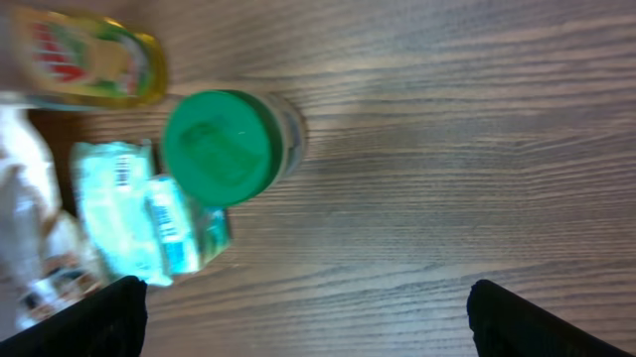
With depth held fixed, what translation aligns the gripper with the jar @ (x=223, y=147), in centimetres?
=> Left by 5.1cm, then up by 1.2cm
The jar @ (x=223, y=147) — how far ahead of the fingertips along the approach axis, in centimetres?
=> 9.6cm
